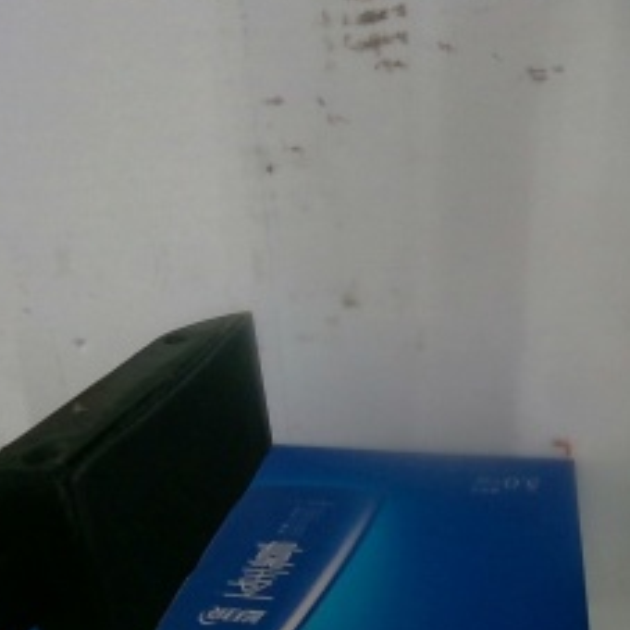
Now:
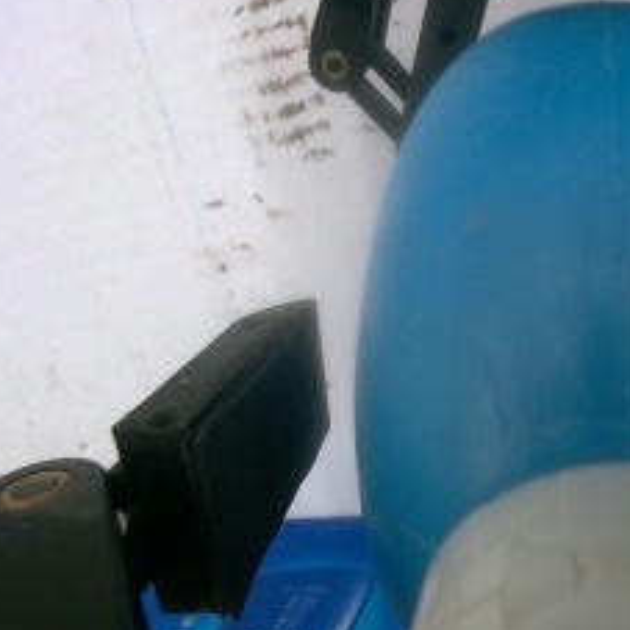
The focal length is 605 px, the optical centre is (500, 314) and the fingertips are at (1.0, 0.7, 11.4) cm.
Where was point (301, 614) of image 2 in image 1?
[305, 522]
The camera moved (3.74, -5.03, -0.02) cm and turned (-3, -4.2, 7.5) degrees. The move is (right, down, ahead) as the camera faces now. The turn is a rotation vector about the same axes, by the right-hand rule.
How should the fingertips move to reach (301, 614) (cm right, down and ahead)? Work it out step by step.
Match in image 1: (305, 522)
Lens distortion: small
Corrected for the turn = (305, 522) rotated by (3, 4.2, -7.5) degrees = (381, 504)
Disparity in y = 504 - 614 = -110 px
Pixels from centre = 504 - 314 = 190 px
Depth = (focal length * move down - pixels from centre * move ahead) / disparity = (605 * (-5.03) - 190 * (-0.02)) / (-110) = (-3043.15 - (-3.8)) / (-110) = -3039.35 / (-110) = 27.6 cm
Right of the camera: about -9.2 cm
Down from the camera: about 13.8 cm
Offset = (right, down, depth) - fingertips = (-9.2, 13.8, 27.6) - (1.0, 0.7, 11.4) = (-10.2, 13.1, 16.2) cm
Would closing now pinch that exact spot? no
